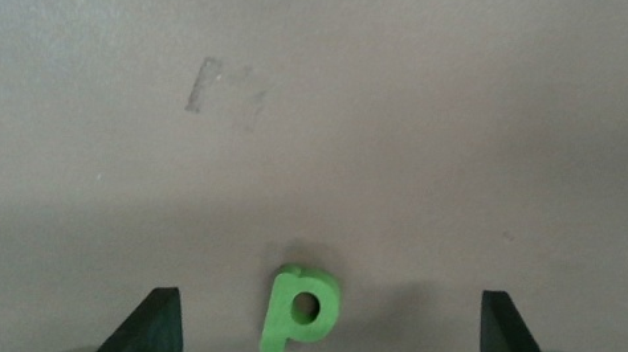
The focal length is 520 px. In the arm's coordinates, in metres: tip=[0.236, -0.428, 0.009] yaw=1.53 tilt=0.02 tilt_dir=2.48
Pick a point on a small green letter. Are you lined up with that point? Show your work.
Small green letter: at (297, 308)
Going straight down, the gripper lands at: (332, 308)
Offset right in the picture ≈ -0.013 m
Offset up in the picture ≈ -0.003 m
Picture right, in the arm's axes = (cos(yaw), sin(yaw)) = (cos(1.53), sin(1.53)) = (0.041, 0.999)
Picture up, in the arm's axes = (-sin(yaw), cos(yaw)) = (-0.999, 0.041)
Move = offset right · picture right + offset up · picture up = -0.013 · (0.041, 0.999) + (-0.003) · (-0.999, 0.041) = (0.002, -0.013) m
Target = tip + move = (0.236, -0.428) + (0.002, -0.013) = (0.238, -0.441) m
Distance to move = √(0.002² + (-0.013)²) = 0.013 m
Lined up (within 0.02 m)? 0.013 < 0.02, so yes
